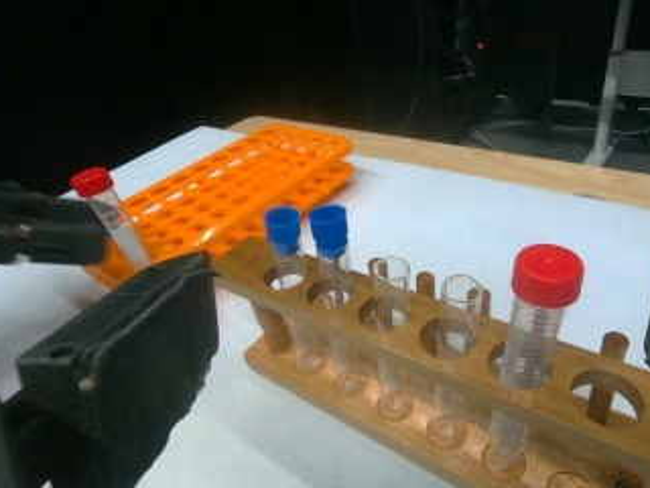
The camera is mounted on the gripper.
Does the blue cap located at [283, 218] measure more than 2.5 cm in width? True or false?
false
To end up at the orange rack located at [283, 167], does the blue cap located at [283, 218] have to move farther from the camera or closer to it?
farther
